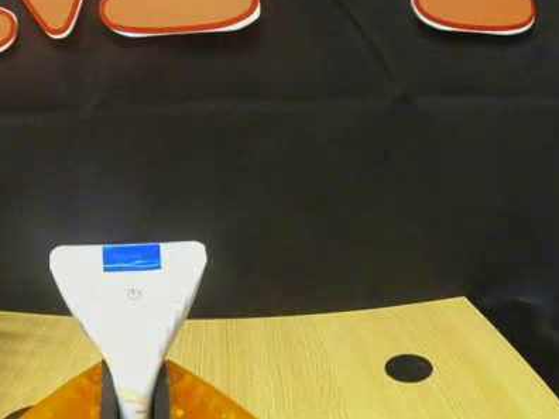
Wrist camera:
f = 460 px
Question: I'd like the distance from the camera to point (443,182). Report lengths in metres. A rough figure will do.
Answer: It's roughly 0.47m from the lens.

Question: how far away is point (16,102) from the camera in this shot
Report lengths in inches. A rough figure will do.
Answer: 15in.

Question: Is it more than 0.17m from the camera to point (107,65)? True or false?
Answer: True

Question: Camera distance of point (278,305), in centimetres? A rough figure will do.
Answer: It's 54cm away.

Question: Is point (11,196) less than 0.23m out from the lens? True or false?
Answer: False

